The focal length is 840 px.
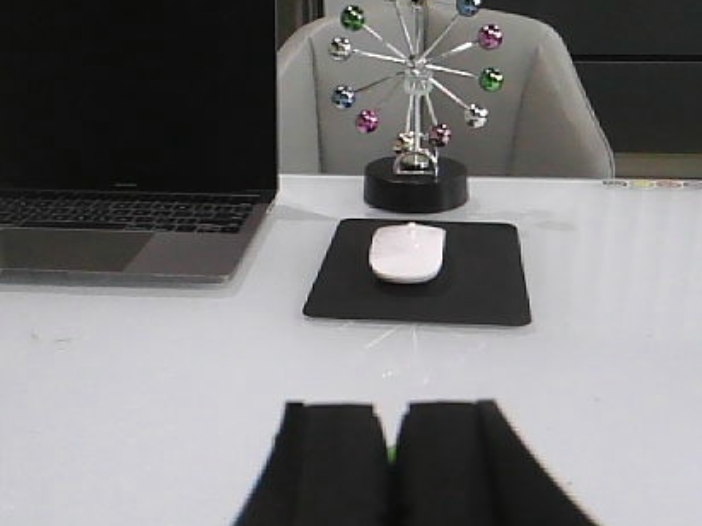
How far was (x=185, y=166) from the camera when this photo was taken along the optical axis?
83.4 centimetres

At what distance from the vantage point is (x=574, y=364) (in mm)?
532

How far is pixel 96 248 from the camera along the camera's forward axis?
69.5 cm

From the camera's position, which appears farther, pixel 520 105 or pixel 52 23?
pixel 520 105

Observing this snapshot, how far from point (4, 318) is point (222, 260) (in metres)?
0.162

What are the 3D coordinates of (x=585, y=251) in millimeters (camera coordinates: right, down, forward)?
(198, -9, 705)

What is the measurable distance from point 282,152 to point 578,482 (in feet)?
2.132

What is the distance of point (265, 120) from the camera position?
0.814 meters

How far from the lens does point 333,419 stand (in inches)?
4.56

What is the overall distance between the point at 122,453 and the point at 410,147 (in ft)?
1.474

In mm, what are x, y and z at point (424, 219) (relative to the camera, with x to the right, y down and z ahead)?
(69, -41, 782)

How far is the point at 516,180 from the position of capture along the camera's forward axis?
88.6cm

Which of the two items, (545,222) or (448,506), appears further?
(545,222)

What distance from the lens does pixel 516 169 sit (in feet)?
3.323

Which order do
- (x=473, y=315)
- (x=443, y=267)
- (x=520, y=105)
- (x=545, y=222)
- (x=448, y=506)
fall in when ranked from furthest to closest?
(x=520, y=105)
(x=545, y=222)
(x=443, y=267)
(x=473, y=315)
(x=448, y=506)

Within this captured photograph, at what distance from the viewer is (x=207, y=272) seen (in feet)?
2.132

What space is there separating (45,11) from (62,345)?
15.57 inches

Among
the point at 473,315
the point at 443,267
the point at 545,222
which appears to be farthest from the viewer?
the point at 545,222

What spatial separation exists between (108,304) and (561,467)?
0.346m

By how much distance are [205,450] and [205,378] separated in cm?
7.6

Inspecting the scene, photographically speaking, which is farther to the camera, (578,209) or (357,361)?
(578,209)

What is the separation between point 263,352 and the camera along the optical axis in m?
0.552

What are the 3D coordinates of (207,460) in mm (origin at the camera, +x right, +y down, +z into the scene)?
(-75, 103, 446)
